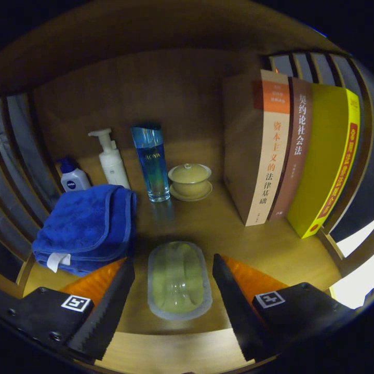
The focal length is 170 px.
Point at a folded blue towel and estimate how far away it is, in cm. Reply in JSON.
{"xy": [87, 229], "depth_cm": 21.7}
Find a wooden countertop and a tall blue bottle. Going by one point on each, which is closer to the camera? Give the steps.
Wooden countertop: pixel (274, 244), depth ≈ 22.7 cm
Tall blue bottle: pixel (152, 164), depth ≈ 30.5 cm
Depths: 22.7 < 30.5
Answer: wooden countertop
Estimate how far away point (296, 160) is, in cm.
19.2
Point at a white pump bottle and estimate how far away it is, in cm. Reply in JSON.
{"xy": [112, 161], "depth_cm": 32.0}
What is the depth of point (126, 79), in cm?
24.8
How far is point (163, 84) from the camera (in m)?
0.263
